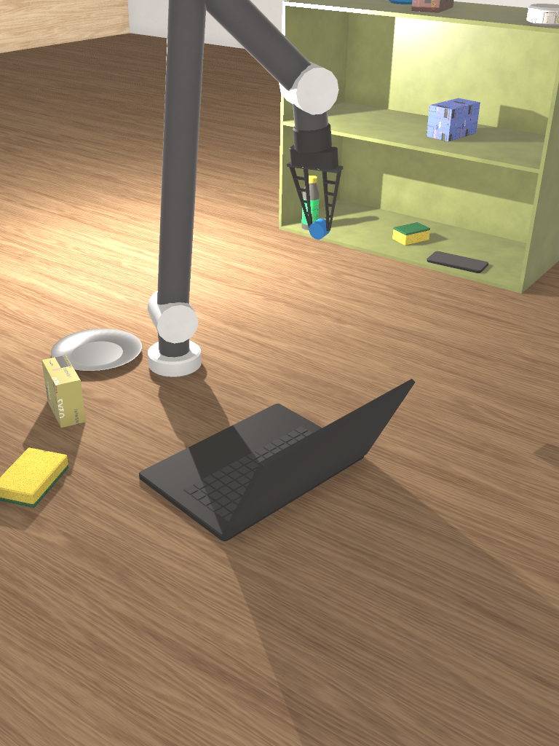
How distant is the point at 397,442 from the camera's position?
1459 millimetres

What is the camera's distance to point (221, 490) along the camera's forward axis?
131.3 cm

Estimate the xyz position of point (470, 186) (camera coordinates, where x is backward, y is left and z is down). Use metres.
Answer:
(-2.311, -0.527, -0.513)

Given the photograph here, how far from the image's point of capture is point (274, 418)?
1.497 meters

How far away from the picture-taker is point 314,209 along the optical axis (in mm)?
2312

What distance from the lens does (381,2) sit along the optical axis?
6.852 feet

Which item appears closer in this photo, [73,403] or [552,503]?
[552,503]

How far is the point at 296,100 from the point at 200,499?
0.710 metres

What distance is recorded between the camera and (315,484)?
1.333m

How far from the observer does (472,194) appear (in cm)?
231.7

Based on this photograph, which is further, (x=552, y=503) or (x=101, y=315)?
(x=101, y=315)

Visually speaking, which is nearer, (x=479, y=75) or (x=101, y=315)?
(x=101, y=315)

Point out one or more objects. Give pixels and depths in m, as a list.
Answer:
- plate (97, 349): 1.727 m
- laptop (277, 479): 1.171 m

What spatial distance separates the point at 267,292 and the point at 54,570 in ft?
3.244

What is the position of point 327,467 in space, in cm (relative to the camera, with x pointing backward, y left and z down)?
(-130.6, -7.5, 14.7)

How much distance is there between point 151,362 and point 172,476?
0.362 metres

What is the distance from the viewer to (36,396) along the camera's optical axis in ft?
5.153

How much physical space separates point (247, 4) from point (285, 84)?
15.1cm
